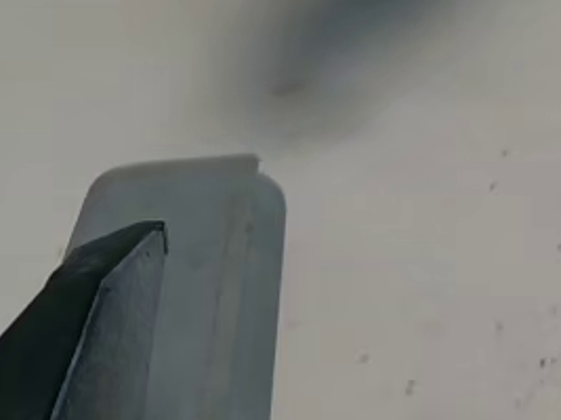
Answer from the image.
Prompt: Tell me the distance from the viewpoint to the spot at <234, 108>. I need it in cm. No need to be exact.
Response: 30 centimeters.

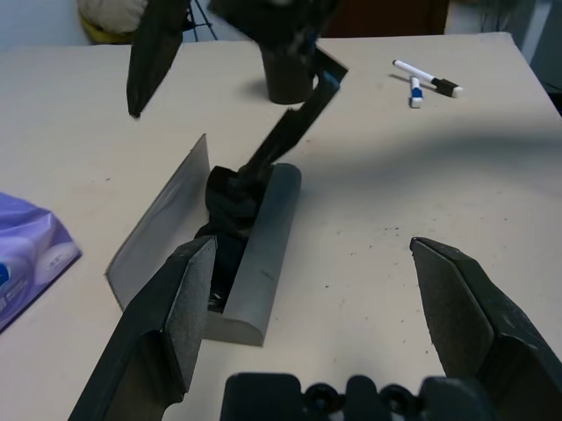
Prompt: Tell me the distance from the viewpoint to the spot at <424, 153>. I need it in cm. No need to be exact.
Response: 32 centimeters.

